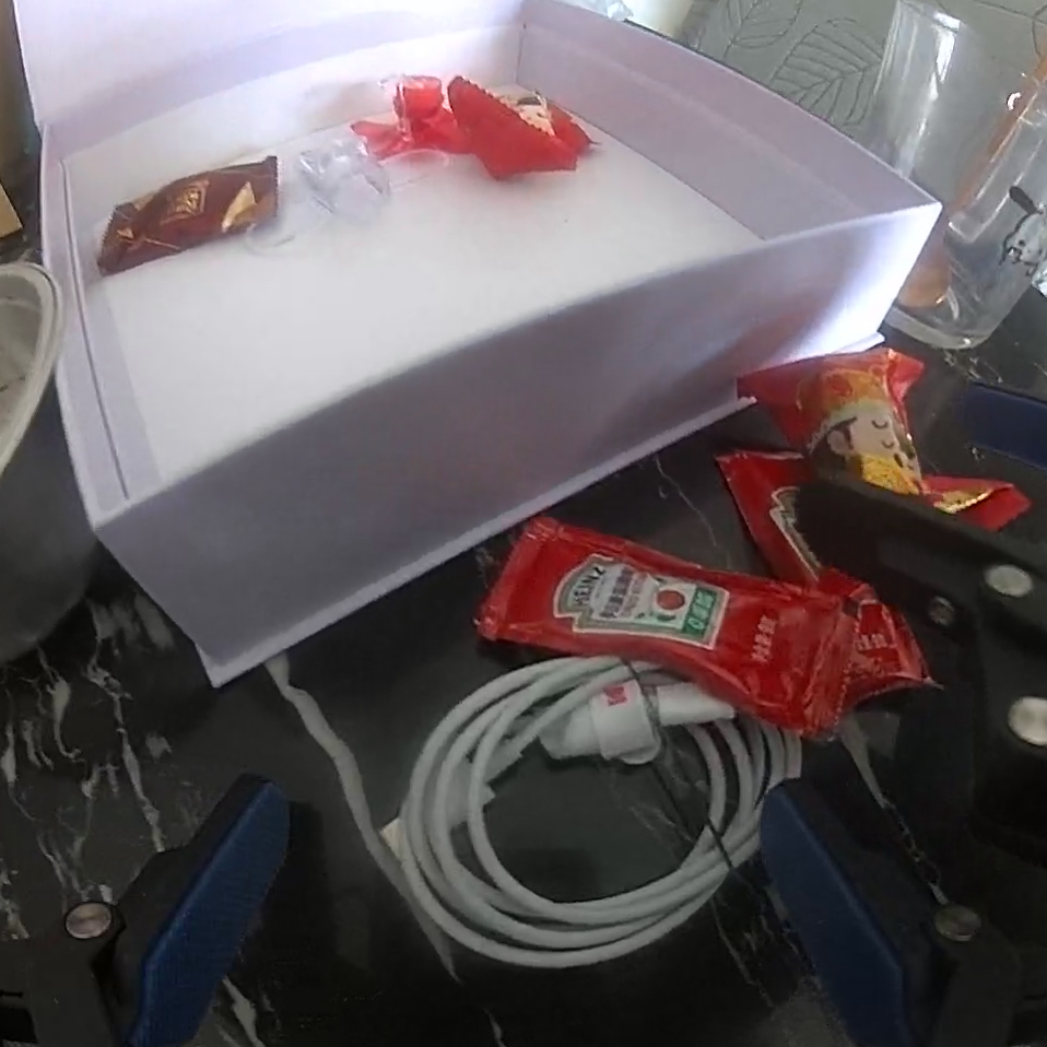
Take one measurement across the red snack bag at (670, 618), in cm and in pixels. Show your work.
True span ≈ 7.6 cm
Opposite edges: (504, 568), (847, 672)
Span in pixels = √((847 - 504)² + (672 - 568)²) = 358 px
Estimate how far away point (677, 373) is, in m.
0.143
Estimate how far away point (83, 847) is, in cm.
11.4
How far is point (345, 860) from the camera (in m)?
0.120
